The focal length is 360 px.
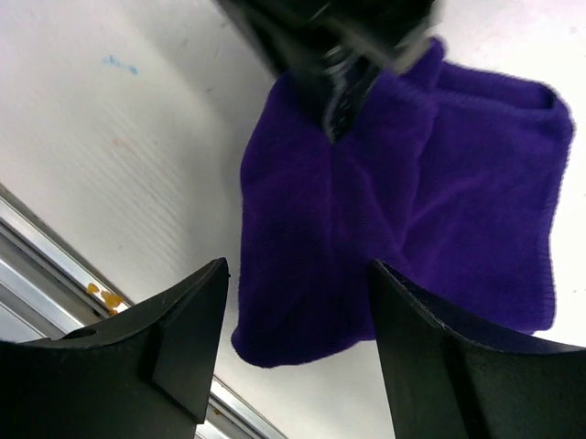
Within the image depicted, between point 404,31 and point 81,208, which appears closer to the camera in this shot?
point 404,31

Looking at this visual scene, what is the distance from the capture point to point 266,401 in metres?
0.222

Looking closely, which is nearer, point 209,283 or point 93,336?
point 93,336

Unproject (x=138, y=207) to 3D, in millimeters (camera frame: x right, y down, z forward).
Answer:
(-84, -9, 186)

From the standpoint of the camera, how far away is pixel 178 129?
0.596 feet

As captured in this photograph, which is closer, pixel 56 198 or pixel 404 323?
pixel 404 323

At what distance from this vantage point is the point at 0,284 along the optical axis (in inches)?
7.07

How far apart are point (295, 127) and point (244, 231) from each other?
0.051 metres

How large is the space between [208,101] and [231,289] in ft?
0.333

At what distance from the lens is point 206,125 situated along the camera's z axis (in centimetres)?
18.4

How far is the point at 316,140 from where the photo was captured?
0.158 meters

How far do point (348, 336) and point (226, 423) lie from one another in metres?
0.116

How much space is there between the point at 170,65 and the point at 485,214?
18.7 centimetres

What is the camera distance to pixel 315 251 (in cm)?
15.8

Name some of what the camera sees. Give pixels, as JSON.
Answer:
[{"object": "towel", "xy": [412, 220]}]

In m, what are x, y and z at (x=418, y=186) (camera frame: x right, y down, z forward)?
(0.062, -0.021, 0.189)

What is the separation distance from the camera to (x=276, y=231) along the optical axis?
0.522ft

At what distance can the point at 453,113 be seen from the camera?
191mm
